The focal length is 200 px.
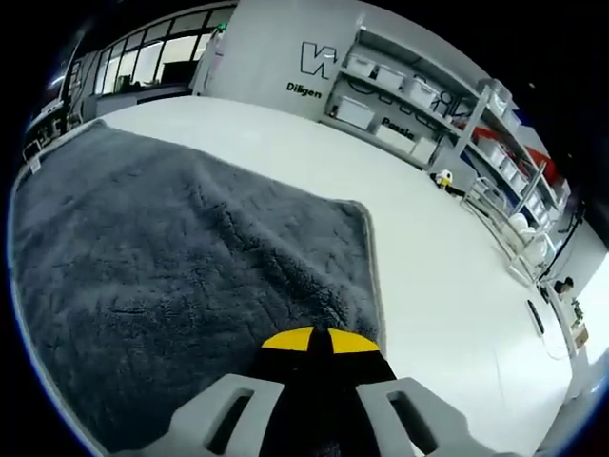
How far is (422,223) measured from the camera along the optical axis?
1.119ft

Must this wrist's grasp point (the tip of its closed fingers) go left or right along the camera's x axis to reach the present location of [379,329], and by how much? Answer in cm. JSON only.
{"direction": "right", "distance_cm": 3.6}

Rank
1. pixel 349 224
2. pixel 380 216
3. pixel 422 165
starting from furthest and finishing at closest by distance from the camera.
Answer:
pixel 422 165
pixel 380 216
pixel 349 224

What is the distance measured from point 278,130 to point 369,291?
487 millimetres

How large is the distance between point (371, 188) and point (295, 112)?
2.44 metres

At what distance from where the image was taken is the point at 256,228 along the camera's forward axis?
0.16m

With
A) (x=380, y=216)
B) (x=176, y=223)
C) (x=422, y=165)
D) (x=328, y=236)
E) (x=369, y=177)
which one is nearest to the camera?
(x=176, y=223)

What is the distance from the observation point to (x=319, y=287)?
135 mm

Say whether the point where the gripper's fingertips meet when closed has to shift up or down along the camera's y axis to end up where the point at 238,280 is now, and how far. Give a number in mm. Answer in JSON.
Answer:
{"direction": "up", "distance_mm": 26}

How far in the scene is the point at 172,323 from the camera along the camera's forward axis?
8.6 cm

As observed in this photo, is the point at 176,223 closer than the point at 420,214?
Yes

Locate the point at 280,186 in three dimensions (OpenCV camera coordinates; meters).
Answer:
(-0.044, -0.063, 0.240)

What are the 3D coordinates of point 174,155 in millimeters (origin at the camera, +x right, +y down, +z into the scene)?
(-198, -114, 213)

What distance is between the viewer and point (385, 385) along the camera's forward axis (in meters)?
0.06

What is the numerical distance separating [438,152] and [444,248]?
2.40 meters

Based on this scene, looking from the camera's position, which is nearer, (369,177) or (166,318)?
(166,318)

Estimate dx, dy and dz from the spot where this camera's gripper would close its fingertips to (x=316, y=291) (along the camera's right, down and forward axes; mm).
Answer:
(-11, -19, 5)

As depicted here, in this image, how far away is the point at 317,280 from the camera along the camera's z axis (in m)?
0.14

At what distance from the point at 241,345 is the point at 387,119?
273.9cm

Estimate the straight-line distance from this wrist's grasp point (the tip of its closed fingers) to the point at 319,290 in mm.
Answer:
22

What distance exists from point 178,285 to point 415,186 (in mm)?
623

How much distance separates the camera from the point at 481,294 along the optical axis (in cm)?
23.7

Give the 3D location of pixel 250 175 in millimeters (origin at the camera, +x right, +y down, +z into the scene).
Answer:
(-83, -78, 238)

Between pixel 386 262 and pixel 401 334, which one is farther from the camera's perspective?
pixel 386 262

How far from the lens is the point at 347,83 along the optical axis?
6.291ft

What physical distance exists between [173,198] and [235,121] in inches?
16.45

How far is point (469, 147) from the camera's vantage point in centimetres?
201.5
